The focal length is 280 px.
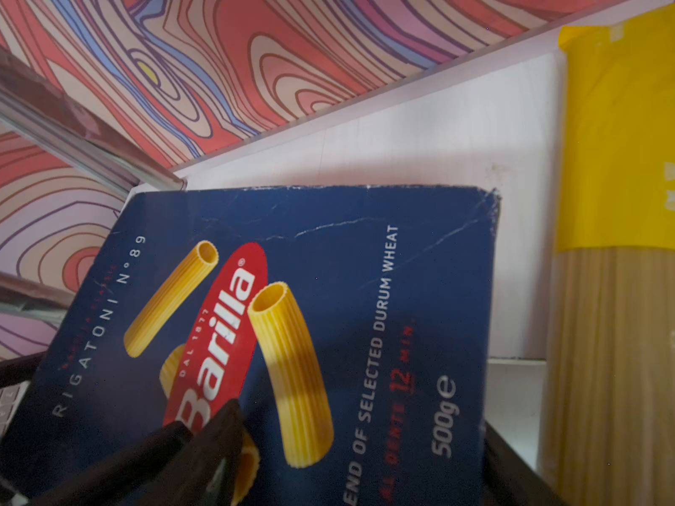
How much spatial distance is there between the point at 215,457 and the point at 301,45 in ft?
1.386

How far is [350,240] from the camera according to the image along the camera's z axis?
111 mm

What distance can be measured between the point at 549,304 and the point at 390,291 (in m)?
0.103

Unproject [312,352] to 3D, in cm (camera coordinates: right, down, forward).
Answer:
(-0.9, 3.2, 9.7)

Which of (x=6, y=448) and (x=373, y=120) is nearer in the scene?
(x=6, y=448)

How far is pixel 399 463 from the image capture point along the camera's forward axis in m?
0.076

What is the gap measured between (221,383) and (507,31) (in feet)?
1.438

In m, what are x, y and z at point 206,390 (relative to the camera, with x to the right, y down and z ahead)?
(-0.049, 0.048, 0.107)

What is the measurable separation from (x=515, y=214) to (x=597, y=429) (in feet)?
0.344

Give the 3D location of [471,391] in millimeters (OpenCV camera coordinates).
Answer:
(36, 35, 76)

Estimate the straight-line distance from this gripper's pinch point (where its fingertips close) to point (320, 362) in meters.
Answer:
0.017

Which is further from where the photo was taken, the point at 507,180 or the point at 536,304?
the point at 507,180

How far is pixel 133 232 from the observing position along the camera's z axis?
160 millimetres

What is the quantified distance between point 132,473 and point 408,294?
0.319 ft

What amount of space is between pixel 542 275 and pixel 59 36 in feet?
2.023

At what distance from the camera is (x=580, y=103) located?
0.516 feet

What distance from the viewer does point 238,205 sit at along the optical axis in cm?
14.2

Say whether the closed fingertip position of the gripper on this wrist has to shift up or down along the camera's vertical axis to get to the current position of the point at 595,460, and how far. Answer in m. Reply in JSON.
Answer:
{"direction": "down", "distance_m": 0.019}

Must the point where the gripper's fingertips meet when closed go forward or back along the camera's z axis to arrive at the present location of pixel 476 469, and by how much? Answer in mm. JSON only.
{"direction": "back", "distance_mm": 25}

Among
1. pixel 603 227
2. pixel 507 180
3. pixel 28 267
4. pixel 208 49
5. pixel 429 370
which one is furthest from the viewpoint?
pixel 28 267

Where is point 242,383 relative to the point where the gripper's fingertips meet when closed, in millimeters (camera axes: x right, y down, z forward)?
(-34, -6, 8)

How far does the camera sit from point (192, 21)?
35.8 centimetres

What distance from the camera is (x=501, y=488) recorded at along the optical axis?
0.063 meters

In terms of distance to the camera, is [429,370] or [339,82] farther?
[339,82]

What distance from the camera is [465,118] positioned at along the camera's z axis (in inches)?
8.36

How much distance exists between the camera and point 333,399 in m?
0.089

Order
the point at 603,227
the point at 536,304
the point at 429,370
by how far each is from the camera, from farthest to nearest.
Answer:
the point at 536,304, the point at 603,227, the point at 429,370
